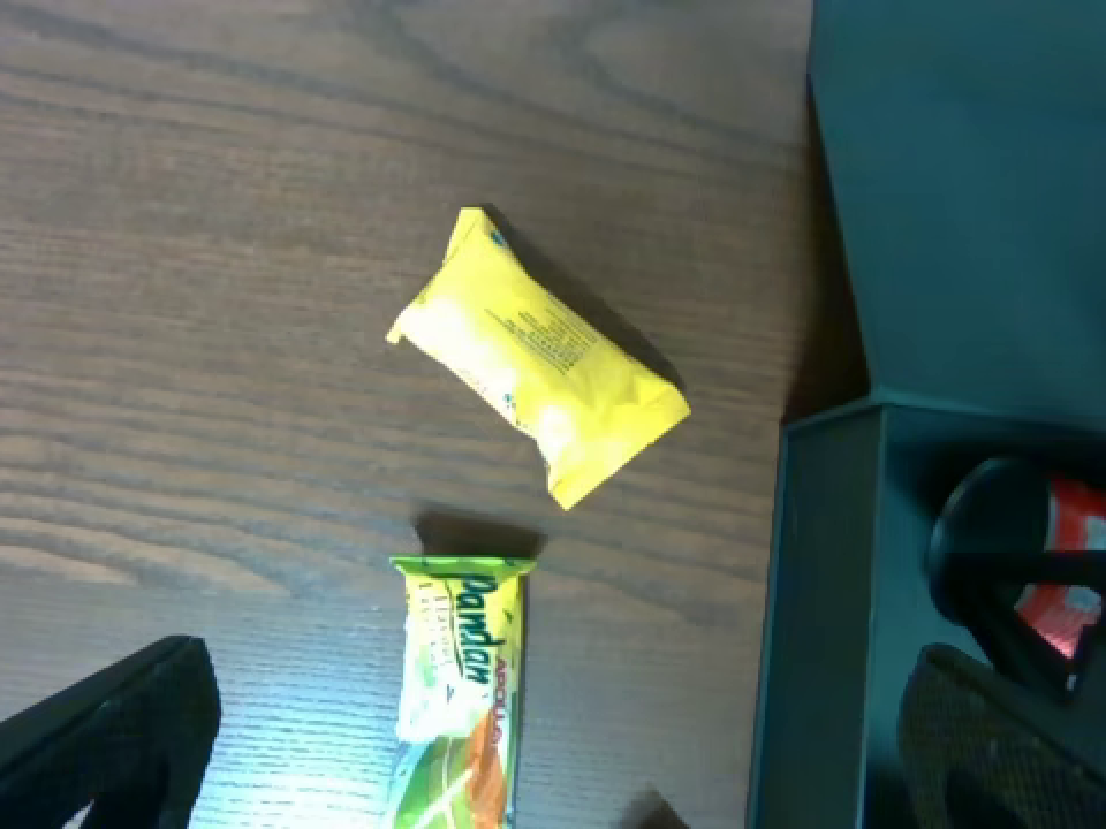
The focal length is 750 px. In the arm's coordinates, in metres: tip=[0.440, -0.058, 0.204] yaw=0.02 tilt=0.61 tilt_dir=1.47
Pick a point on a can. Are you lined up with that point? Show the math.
Can: at (1021, 510)
Spot straight below the gripper: (507, 576)
Gap right in the picture ≈ 0.176 m
Gap up in the picture ≈ 0.027 m
Picture right, in the arm's axes = (cos(yaw), sin(yaw)) = (cos(0.02), sin(0.02)) = (1.000, 0.020)
Picture up, in the arm's axes = (-sin(yaw), cos(yaw)) = (-0.020, 1.000)
Move = gap right * picture right + gap up * picture up = 0.176 * (1.000, 0.020) + 0.027 * (-0.020, 1.000) = (0.175, 0.031) m
Target = tip + move = (0.440, -0.058) + (0.175, 0.031) = (0.615, -0.027) m
Distance to move = sqrt(0.175^2 + 0.031^2) = 0.178 m
Lined up (within 0.02 m)? 0.178 >= 0.02, so no
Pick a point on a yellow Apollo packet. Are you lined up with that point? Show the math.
Yellow Apollo packet: at (572, 390)
Spot straight below the gripper: (507, 576)
Gap right in the picture ≈ 0.022 m
Gap up in the picture ≈ 0.071 m
Picture right, in the arm's axes = (cos(yaw), sin(yaw)) = (cos(0.02), sin(0.02)) = (1.000, 0.020)
Picture up, in the arm's axes = (-sin(yaw), cos(yaw)) = (-0.020, 1.000)
Move = gap right * picture right + gap up * picture up = 0.022 * (1.000, 0.020) + 0.071 * (-0.020, 1.000) = (0.021, 0.071) m
Target = tip + move = (0.440, -0.058) + (0.021, 0.071) = (0.461, 0.013) m
Distance to move = sqrt(0.021^2 + 0.071^2) = 0.074 m
Lined up (within 0.02 m)? 0.074 >= 0.02, so no
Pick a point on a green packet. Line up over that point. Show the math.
Green packet: at (464, 590)
Spot straight below the gripper: (507, 576)
Gap right in the picture ≈ -0.016 m
Gap up in the picture ≈ -0.005 m
Picture right, in the arm's axes = (cos(yaw), sin(yaw)) = (cos(0.02), sin(0.02)) = (1.000, 0.020)
Picture up, in the arm's axes = (-sin(yaw), cos(yaw)) = (-0.020, 1.000)
Move = gap right * picture right + gap up * picture up = -0.016 * (1.000, 0.020) + (-0.005) * (-0.020, 1.000) = (-0.016, -0.005) m
Target = tip + move = (0.440, -0.058) + (-0.016, -0.005) = (0.424, -0.063) m
Distance to move = sqrt((-0.016)^2 + (-0.005)^2) = 0.017 m
Lined up before moving (within 0.02 m)? 0.017 < 0.02, so yes
